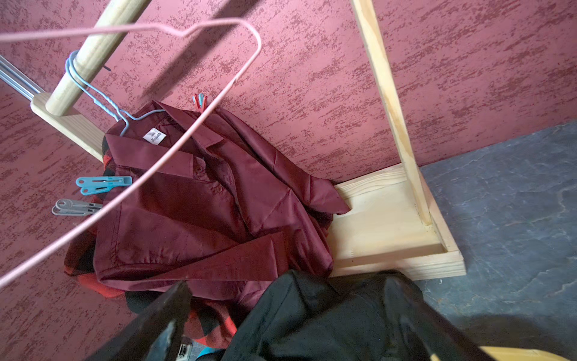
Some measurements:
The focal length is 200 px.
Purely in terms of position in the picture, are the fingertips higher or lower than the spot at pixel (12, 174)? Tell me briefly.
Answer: The fingertips are lower in the picture.
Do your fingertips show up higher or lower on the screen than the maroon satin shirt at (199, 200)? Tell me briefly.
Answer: The fingertips are lower in the image.
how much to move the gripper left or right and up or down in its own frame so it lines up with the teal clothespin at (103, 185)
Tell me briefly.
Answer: Shift 24.7 centimeters left and 4.3 centimeters down.
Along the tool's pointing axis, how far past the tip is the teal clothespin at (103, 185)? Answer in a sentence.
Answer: To be level with the teal clothespin at (103, 185), the gripper must still advance 17.3 centimeters.
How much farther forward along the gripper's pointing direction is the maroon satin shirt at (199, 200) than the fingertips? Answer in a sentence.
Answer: The remaining forward travel before the fingers are even with the maroon satin shirt at (199, 200) is 26.0 centimeters.
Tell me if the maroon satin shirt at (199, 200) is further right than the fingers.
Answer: No.
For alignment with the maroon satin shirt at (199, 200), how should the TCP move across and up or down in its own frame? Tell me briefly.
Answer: Move 16.4 centimeters left and 12.1 centimeters down.
